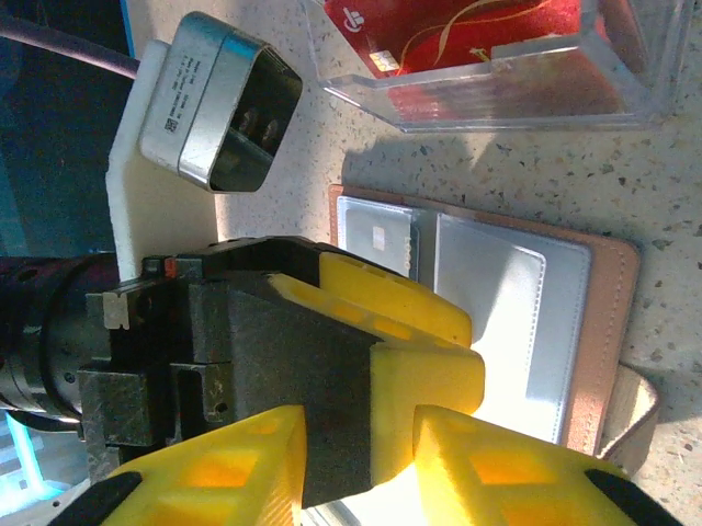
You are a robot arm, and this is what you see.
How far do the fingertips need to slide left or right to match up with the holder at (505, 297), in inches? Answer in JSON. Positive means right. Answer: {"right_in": 2.1}
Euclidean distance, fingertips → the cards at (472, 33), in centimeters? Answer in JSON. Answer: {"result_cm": 11.1}
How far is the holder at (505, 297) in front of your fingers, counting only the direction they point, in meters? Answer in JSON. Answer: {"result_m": 0.067}
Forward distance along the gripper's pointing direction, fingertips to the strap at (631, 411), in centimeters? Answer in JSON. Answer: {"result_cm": 3.1}
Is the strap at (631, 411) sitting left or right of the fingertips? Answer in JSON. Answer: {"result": "right"}
